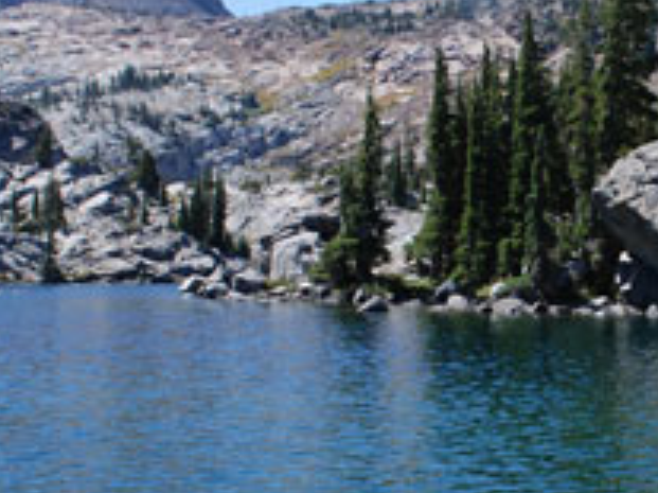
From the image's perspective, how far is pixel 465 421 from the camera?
46561 millimetres

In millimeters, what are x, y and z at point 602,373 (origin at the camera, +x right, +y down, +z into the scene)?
(10316, 5119, 63450)

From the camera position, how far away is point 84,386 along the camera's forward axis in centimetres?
5778

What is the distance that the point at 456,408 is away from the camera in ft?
164

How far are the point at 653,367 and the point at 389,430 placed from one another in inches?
993

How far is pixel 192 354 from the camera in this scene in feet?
249

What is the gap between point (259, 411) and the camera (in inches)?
1917

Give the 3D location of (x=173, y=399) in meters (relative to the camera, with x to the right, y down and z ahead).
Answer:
(-5.52, 5.34, 52.80)

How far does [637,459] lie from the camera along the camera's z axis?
1526 inches

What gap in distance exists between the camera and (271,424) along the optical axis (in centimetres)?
4522

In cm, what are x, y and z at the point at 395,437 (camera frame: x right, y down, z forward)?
(164, 527, 4272)

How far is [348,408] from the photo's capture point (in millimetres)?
49758

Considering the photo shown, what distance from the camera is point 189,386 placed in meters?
58.0
